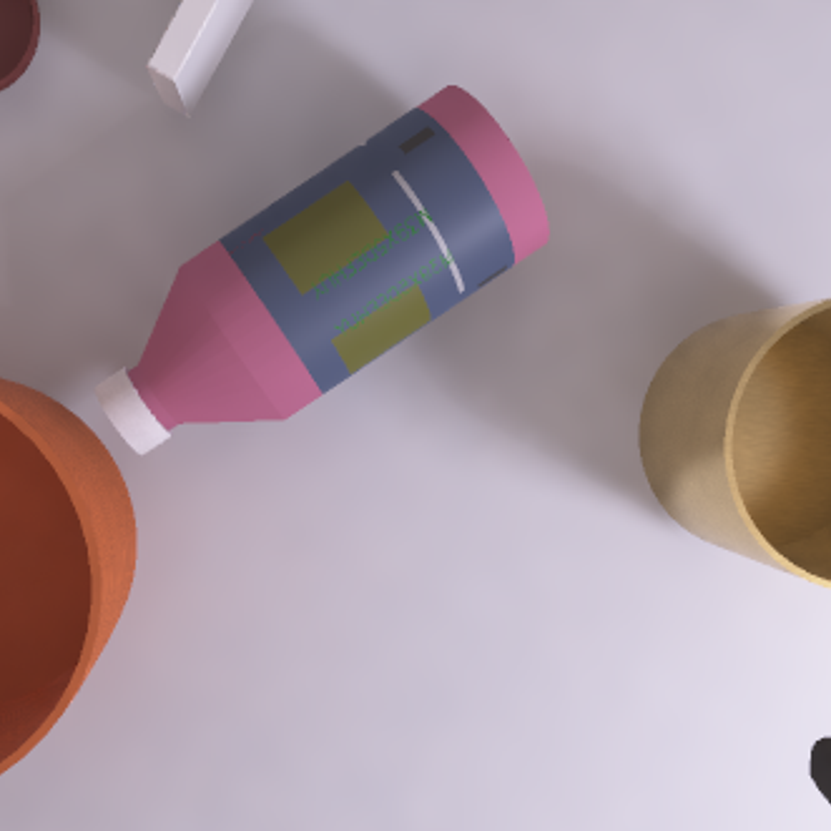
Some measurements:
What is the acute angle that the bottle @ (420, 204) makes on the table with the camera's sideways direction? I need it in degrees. 34
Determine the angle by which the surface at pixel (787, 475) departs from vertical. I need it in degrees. 90
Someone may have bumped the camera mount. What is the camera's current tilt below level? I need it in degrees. 83
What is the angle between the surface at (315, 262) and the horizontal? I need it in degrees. 9
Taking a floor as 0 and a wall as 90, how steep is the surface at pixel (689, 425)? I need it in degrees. 90
